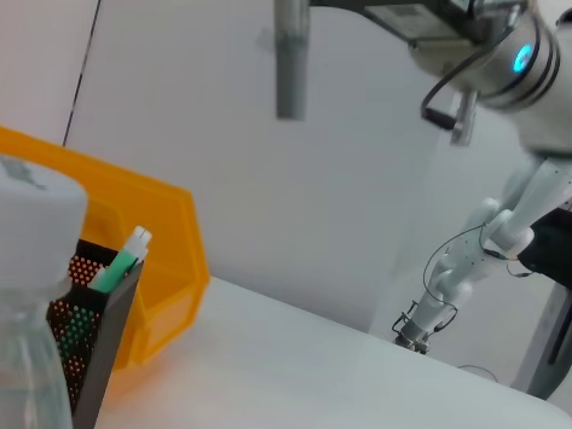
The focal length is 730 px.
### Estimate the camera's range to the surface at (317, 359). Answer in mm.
~642 mm

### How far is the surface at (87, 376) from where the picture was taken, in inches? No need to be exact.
~12 in

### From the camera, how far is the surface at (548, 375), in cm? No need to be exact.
~197 cm

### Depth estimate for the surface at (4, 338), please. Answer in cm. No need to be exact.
~12 cm

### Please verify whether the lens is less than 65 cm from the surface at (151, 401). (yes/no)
Yes

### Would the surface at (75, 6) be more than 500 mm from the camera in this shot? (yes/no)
Yes

